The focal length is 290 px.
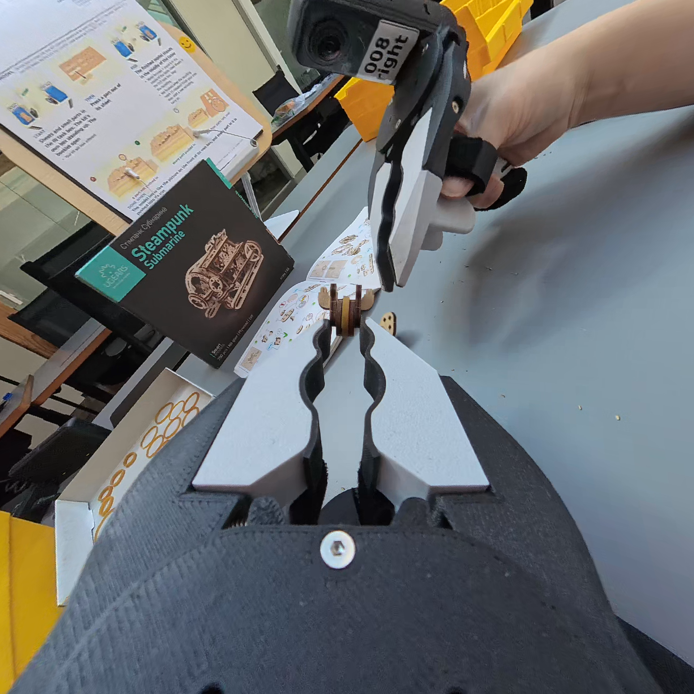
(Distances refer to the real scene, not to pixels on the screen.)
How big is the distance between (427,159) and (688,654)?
0.223 meters

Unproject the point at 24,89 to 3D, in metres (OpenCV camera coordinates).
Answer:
(-0.423, -0.338, 0.381)

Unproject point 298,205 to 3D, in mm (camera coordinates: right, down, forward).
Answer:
(-108, -313, 645)

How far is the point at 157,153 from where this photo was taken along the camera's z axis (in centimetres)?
44.8

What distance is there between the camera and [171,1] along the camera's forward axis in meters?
3.416

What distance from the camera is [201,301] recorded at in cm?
35.9

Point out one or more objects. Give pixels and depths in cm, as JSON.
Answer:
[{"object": "white printed poster", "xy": [112, 98], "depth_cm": 42.4}, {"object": "layered wooden assembly", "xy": [346, 308], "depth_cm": 13.9}, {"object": "brown-edged wooden desk", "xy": [309, 108], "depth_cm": 202.7}, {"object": "tan wooden board", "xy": [261, 133], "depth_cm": 52.7}, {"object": "tabletop", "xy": [562, 337], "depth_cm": 17.1}]

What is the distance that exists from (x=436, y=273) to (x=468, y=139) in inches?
4.13

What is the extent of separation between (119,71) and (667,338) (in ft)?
2.291

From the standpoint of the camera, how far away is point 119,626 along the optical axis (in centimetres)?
4.2

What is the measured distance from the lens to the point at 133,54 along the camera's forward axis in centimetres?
43.9

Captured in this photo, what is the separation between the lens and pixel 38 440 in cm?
291.7

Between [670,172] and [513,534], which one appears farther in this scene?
[670,172]

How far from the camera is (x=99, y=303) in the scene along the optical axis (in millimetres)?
1117

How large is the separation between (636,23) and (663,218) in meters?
0.113

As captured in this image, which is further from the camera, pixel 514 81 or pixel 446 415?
pixel 514 81

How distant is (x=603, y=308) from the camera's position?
169 mm

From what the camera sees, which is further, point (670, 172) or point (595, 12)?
point (595, 12)
